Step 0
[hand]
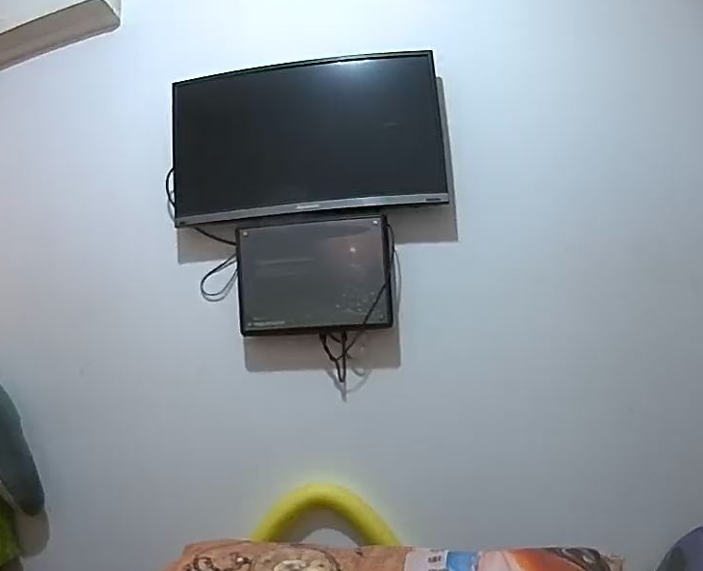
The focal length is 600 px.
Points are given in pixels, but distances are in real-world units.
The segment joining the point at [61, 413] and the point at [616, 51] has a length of 7 feet.
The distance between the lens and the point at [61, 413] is 5 feet.
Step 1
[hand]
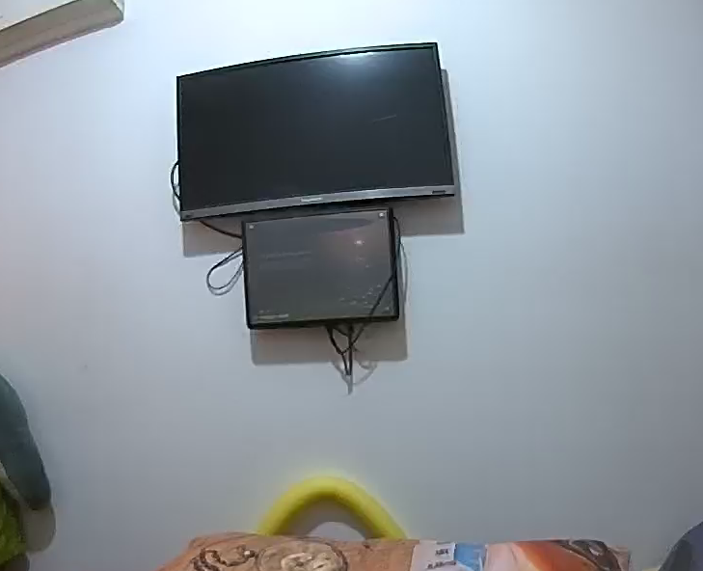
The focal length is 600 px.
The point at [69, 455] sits 5 feet from the camera.
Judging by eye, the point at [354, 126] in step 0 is 5 feet from the camera.
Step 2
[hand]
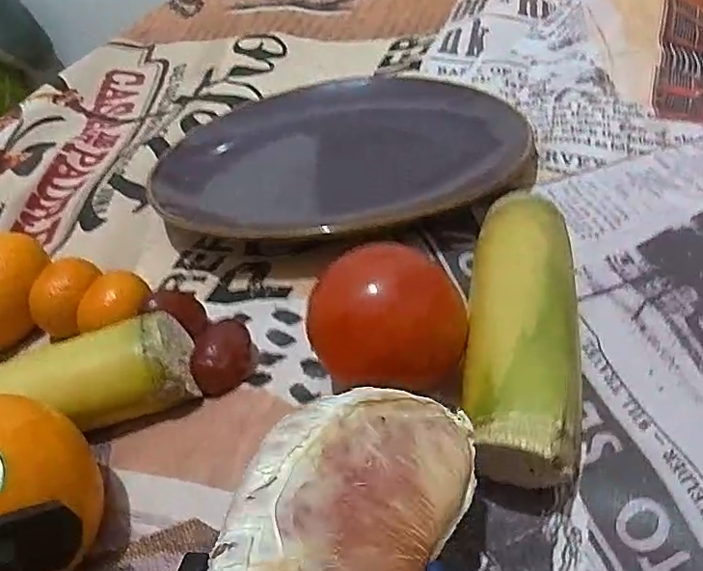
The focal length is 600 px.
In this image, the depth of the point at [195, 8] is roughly 2 feet.
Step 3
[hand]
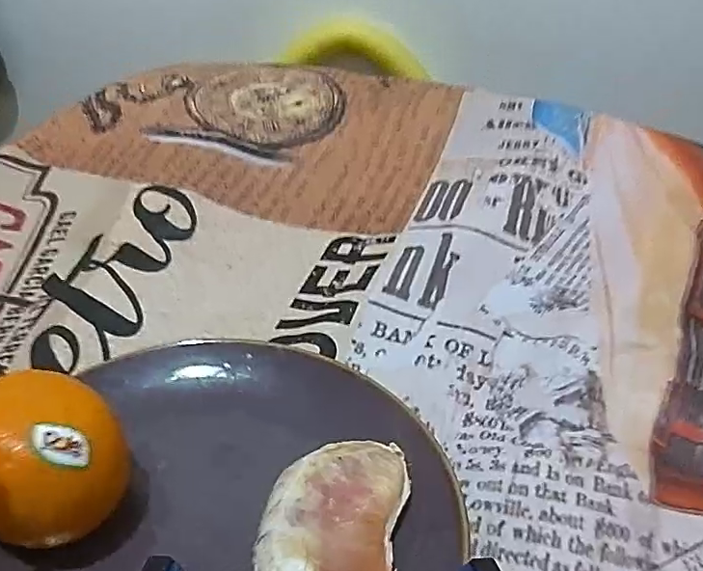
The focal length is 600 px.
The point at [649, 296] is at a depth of 1 foot.
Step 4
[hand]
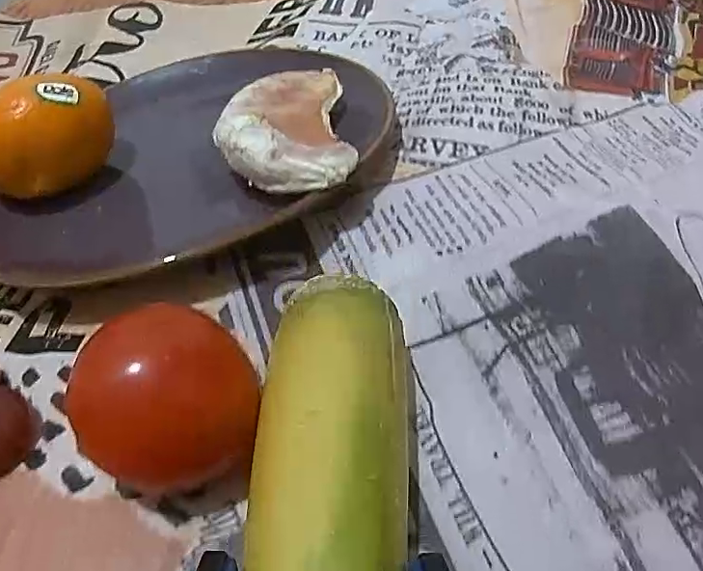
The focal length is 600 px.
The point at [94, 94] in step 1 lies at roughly 6 feet from the camera.
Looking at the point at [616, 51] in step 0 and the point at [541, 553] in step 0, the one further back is the point at [616, 51] in step 0.
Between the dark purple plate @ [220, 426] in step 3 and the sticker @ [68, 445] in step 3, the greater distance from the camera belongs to the dark purple plate.
